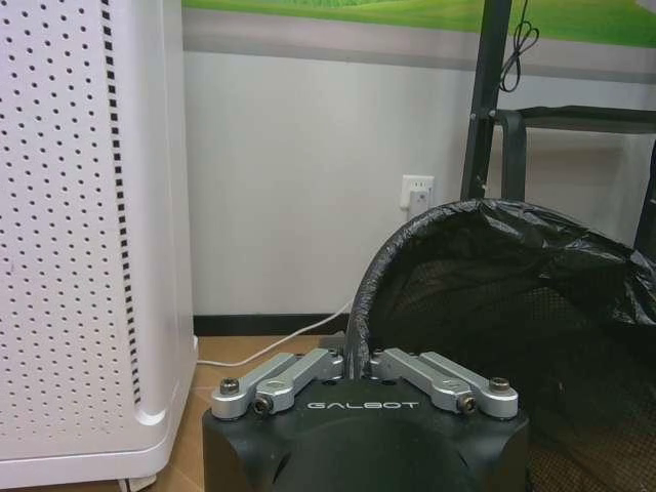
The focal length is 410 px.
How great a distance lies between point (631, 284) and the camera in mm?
244

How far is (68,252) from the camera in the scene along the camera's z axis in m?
0.454

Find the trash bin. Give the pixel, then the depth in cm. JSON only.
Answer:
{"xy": [513, 309], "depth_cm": 27.5}

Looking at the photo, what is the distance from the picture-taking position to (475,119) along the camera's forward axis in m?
0.880

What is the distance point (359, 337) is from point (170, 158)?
480mm

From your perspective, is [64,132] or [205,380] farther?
[205,380]

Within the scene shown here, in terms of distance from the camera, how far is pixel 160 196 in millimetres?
511

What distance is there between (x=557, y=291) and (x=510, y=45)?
935mm

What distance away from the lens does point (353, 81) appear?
95.0cm

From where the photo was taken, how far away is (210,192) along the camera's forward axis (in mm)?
970

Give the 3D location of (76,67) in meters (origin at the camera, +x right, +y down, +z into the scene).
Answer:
(-0.258, -0.191, 0.410)

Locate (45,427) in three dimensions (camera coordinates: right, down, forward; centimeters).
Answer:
(-35.4, 21.8, 50.4)

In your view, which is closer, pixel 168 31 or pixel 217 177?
pixel 168 31

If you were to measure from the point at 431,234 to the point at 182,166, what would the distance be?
540 mm

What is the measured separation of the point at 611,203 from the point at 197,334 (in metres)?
1.192

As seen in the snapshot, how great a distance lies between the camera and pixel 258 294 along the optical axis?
3.467ft

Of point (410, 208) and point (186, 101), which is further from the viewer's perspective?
point (410, 208)

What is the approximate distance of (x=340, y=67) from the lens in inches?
36.92
